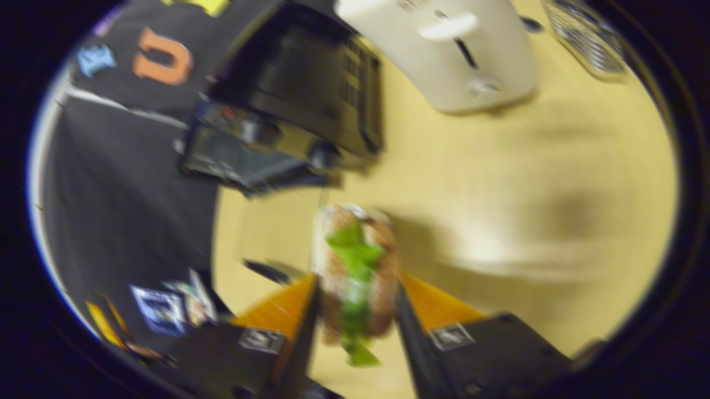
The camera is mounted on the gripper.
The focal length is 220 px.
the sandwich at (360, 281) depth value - 4 in
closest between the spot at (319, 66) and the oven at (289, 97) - the oven at (289, 97)
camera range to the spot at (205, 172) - 13 in
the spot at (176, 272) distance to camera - 34 in
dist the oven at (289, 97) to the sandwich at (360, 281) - 6 in
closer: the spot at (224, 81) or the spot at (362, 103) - the spot at (224, 81)
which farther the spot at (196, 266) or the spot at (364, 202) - the spot at (196, 266)
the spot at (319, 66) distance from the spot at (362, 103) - 3 in
